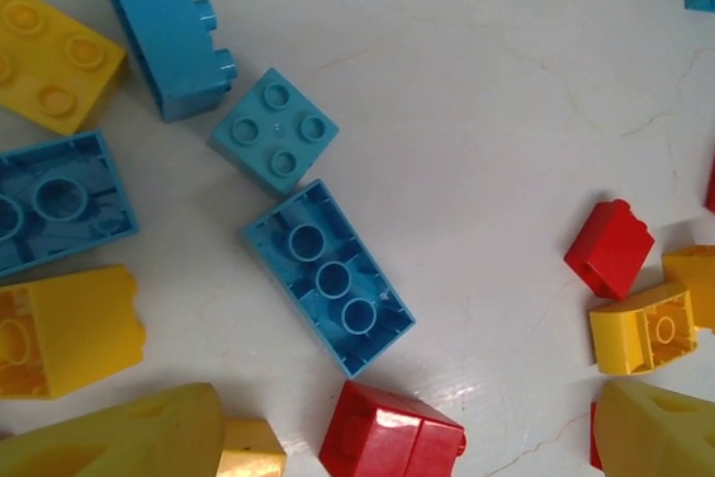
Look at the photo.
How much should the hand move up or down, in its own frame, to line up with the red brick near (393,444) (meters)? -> down: 0.070 meters
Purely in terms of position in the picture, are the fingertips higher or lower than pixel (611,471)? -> higher
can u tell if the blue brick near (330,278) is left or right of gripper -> left
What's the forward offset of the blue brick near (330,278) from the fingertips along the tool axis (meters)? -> 0.083 meters
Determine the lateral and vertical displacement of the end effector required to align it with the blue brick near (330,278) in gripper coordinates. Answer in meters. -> left: 0.027 meters, then down: 0.023 meters
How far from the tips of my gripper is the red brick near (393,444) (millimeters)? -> 86 millimeters
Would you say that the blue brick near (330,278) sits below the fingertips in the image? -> no
